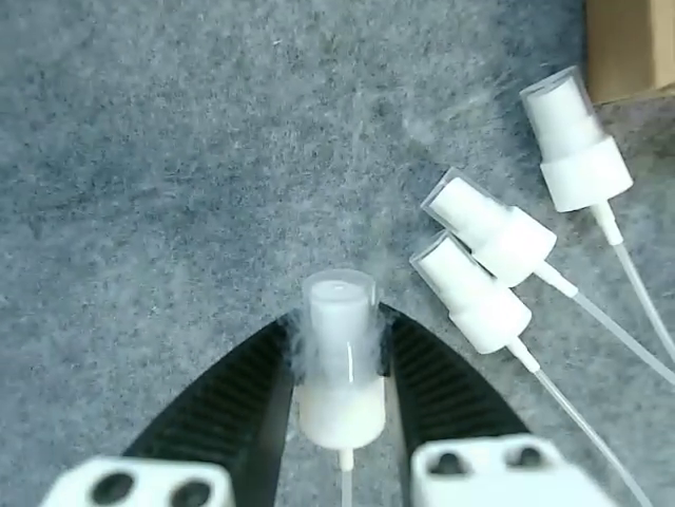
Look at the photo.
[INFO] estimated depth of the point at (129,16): 16.3 centimetres
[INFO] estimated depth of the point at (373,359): 12.2 centimetres
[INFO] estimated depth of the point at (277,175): 17.1 centimetres
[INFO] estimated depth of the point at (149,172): 17.5 centimetres
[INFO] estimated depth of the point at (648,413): 17.7 centimetres
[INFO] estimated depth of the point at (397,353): 11.4 centimetres
